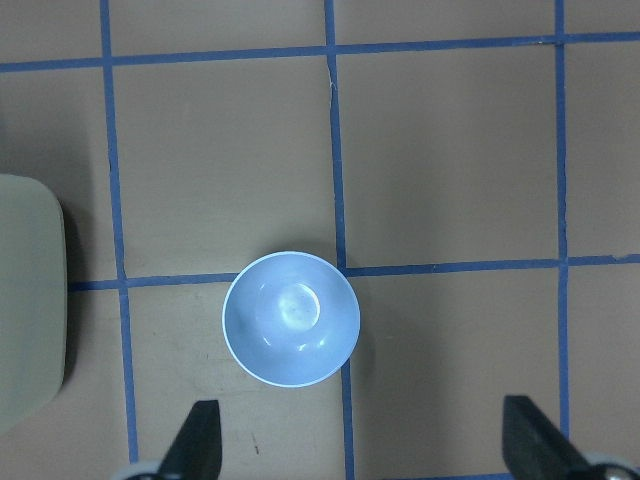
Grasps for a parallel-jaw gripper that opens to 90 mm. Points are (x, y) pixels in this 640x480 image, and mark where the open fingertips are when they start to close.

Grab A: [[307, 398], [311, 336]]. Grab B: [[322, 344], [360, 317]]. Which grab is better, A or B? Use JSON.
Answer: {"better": "A", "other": "slips"}

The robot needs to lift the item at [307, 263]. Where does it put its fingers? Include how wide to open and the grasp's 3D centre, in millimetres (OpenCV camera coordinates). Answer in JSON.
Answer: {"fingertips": [[319, 323], [363, 338]], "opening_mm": 49, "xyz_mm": [20, 93, 485]}

